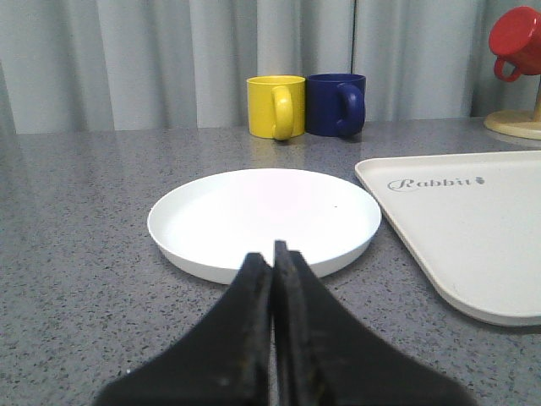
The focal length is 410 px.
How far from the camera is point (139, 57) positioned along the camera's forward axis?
25.97 inches

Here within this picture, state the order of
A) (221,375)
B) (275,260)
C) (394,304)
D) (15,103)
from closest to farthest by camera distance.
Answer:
(221,375), (275,260), (394,304), (15,103)

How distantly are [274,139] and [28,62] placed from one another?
0.397 metres

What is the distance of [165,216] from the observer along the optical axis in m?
0.351

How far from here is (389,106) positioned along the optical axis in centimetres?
70.0

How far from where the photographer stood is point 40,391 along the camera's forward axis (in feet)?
0.657

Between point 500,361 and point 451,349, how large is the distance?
0.075ft

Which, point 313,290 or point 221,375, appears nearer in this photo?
point 221,375

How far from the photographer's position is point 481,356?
212mm

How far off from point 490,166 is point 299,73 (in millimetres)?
340

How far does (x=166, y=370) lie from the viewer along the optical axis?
2.43 inches

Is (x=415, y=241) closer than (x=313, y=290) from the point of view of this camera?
No

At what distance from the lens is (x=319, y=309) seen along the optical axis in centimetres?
8.4

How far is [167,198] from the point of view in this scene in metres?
0.369

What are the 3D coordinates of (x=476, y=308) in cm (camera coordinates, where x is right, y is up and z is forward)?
(11.1, -6.7, 22.7)

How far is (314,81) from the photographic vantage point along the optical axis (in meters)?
0.603

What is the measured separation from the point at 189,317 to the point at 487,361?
0.161m

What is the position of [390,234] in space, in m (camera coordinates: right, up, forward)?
(0.096, -0.040, 0.332)

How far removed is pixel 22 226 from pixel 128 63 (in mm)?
368

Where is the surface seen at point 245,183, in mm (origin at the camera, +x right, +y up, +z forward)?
(-26, 1, 423)

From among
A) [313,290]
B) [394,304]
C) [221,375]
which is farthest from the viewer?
[394,304]

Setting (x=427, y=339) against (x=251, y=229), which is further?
(x=251, y=229)

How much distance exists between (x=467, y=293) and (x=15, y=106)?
0.690 metres
